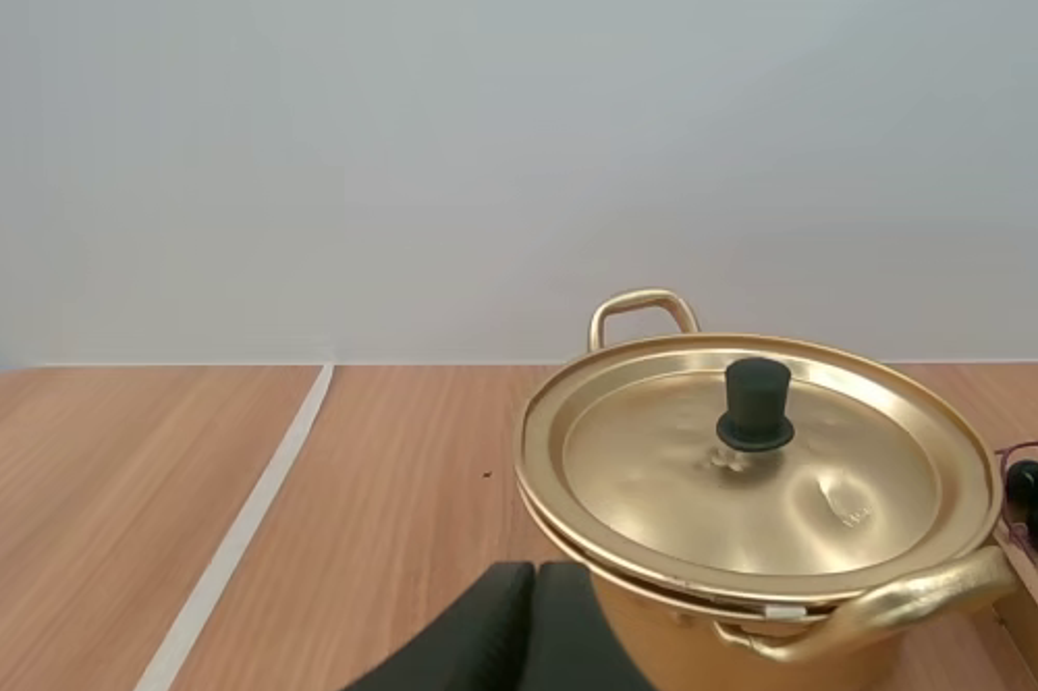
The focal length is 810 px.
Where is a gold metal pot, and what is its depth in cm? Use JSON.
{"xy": [773, 503], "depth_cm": 25.8}
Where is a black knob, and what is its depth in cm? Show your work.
Location: (756, 424)
Endpoints: (755, 357), (755, 451)
Size in pixels = 451 - 357 = 94 px
Real size ≈ 3.2 cm
Distance from the camera = focal length · real size / size in pixels = 810 · 3.2 / 94 = 27.6 cm
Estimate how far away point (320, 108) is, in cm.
41.5
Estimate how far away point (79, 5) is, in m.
0.386
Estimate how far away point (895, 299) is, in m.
0.485
